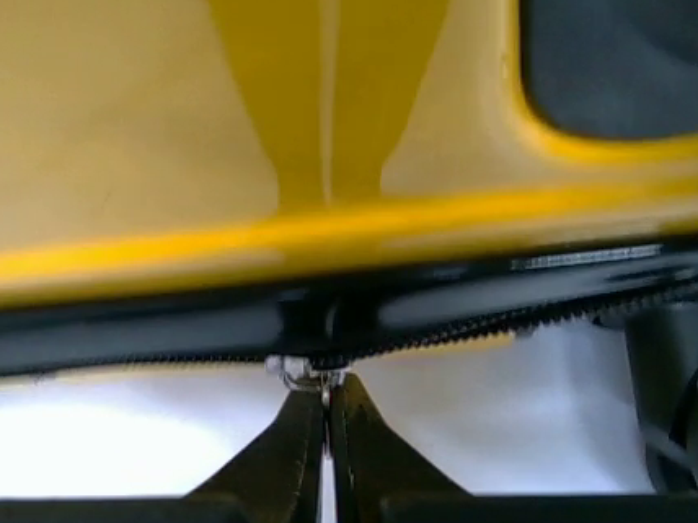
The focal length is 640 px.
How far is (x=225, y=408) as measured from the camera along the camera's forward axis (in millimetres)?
233

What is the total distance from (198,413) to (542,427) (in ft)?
0.40

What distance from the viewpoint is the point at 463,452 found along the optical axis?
20.9 centimetres

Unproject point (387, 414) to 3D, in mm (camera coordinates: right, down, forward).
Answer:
(13, 53, 218)

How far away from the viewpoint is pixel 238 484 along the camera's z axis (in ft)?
0.27

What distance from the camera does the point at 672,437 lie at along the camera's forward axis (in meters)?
0.16

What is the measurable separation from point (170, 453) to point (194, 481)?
0.048 ft

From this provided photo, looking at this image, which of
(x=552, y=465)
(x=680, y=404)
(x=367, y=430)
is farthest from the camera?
(x=552, y=465)

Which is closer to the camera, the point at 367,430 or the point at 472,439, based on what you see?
the point at 367,430

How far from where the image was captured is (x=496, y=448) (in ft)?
0.68

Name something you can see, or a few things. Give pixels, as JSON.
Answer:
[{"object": "case", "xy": [134, 92]}]

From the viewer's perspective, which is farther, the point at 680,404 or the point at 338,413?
the point at 680,404

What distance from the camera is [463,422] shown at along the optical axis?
212 mm

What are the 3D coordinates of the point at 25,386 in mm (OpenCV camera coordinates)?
(-132, 51, 256)

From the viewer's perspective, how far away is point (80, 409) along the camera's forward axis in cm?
24.6

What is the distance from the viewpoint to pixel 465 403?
0.701ft

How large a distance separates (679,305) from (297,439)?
0.395 ft

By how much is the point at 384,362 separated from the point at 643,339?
0.09 meters
